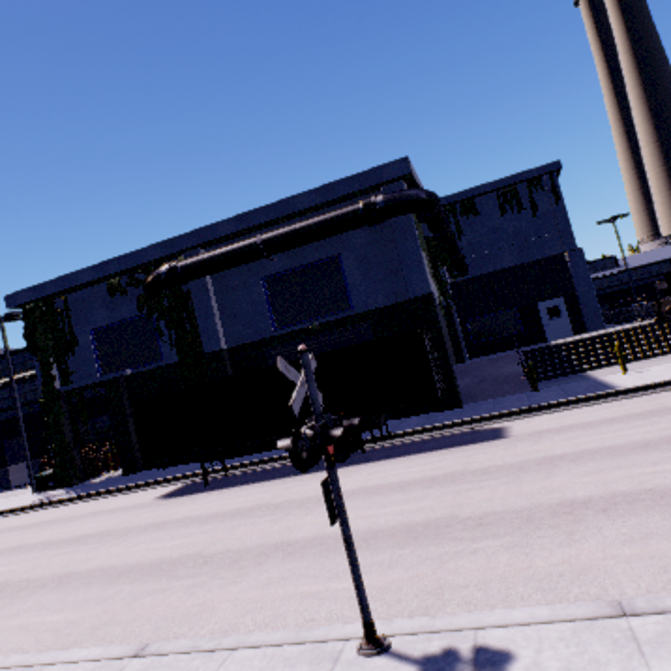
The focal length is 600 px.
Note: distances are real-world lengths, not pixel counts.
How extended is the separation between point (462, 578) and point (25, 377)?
139ft

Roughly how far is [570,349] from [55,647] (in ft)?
91.5

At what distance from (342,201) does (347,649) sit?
75.1 feet

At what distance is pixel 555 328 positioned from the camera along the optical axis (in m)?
38.0

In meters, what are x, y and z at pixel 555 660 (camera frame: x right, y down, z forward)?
(1.69, 2.54, 4.89)

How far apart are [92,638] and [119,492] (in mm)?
17404

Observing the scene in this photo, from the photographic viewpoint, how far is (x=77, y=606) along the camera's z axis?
32.5 feet

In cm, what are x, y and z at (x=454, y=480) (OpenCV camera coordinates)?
(250, 313, 1328)

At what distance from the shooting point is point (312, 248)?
27436 mm

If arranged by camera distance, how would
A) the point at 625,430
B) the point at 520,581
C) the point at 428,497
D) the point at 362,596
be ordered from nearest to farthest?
the point at 362,596 → the point at 520,581 → the point at 428,497 → the point at 625,430

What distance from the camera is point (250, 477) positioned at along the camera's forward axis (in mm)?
20904

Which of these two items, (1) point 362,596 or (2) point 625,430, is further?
(2) point 625,430

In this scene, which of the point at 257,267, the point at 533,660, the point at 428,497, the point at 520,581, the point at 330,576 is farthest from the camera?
the point at 257,267

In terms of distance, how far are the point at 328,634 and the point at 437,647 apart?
1.20 m

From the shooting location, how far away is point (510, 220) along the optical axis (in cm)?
5423

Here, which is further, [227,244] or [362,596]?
[227,244]

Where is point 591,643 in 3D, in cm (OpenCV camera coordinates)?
(202, 247, 504)

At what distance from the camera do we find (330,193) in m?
26.0

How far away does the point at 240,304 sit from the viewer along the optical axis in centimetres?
2834

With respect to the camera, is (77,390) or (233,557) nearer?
(233,557)

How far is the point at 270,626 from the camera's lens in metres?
7.37

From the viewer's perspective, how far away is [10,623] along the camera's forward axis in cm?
975

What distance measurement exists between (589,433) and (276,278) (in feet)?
53.9
